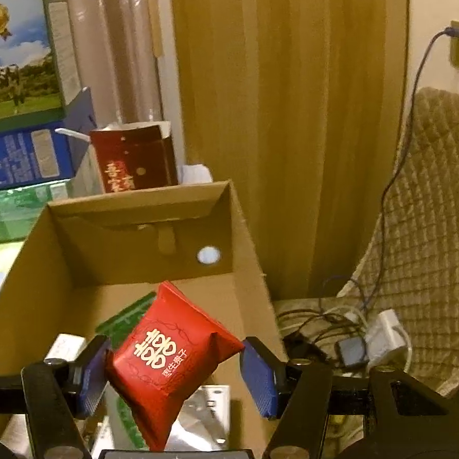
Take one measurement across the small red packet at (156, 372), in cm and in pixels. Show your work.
Actual size ~ 4.1 cm
Edges: (130, 406), (204, 313)
Size in pixels = sqrt((204 - 130)**2 + (406 - 313)**2) = 119 px
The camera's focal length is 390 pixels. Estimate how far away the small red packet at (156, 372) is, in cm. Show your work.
Distance = focal length * actual size / size in pixels = 390 * 4.1 / 119 = 13.4 cm
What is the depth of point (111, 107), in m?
1.33
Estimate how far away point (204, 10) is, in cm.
54.9
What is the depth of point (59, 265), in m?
0.42
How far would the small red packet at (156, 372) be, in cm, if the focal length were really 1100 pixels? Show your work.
Distance = focal length * actual size / size in pixels = 1100 * 4.1 / 119 = 37.9 cm
